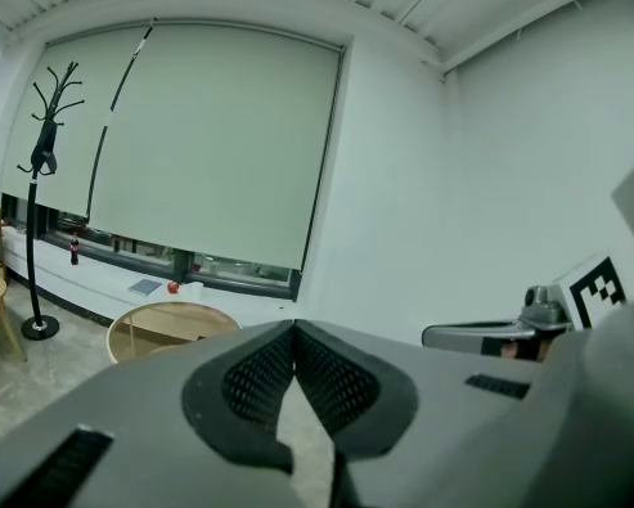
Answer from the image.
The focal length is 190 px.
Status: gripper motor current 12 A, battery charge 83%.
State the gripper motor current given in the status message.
The gripper motor current is 12 A.
How far is the point at (395,93) from where the picture was taken? In cm, please.
117.3 centimeters
I wonder if the point at (405,326) is further away from the camera than the round table at (172,327).
yes
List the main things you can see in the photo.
I can see a coat rack, window blinds, a round table, a bottle, a small red object, a black-and-white marker and a gripper.
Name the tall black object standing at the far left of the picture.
It is a coat rack.
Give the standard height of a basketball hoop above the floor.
10 feet (about 3.05 m)
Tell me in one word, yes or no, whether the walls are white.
Yes
